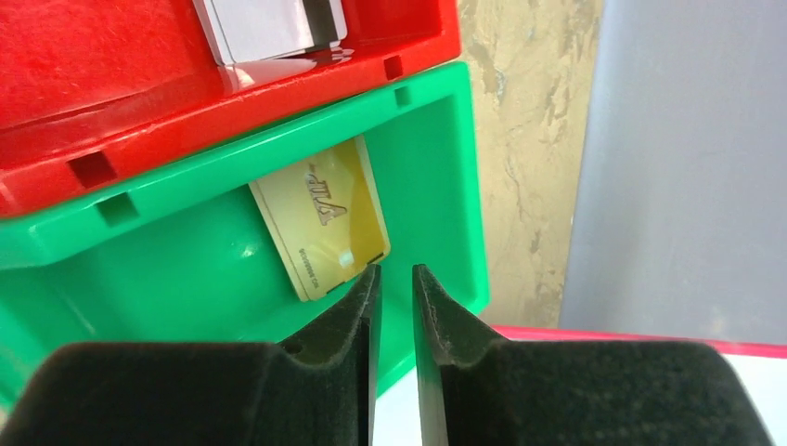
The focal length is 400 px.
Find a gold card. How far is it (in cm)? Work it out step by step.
Pixel: (318, 202)
Endpoints: (276, 244), (378, 199)
Size in pixels = √((378 − 276)² + (244 − 199)²) = 111 px
Physical size ≈ 5.9 cm
Depth = focal length × physical size ÷ size in pixels = 400 × 5.9 ÷ 111 = 21.3 cm
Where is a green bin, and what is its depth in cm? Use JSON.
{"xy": [146, 262], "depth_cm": 16.8}
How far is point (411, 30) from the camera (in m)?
0.15
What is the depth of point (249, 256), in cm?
19.7
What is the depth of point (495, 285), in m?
0.36
